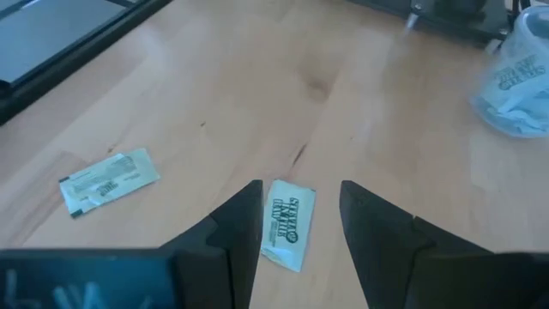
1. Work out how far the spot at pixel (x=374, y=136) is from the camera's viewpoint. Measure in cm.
25.9
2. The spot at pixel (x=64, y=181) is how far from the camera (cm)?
20.2
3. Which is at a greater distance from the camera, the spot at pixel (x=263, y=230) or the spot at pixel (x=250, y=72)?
spot at pixel (x=250, y=72)
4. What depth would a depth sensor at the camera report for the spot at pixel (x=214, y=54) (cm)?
30.4
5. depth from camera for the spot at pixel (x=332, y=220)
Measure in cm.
20.7
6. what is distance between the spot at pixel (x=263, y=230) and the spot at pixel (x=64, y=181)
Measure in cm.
14.9
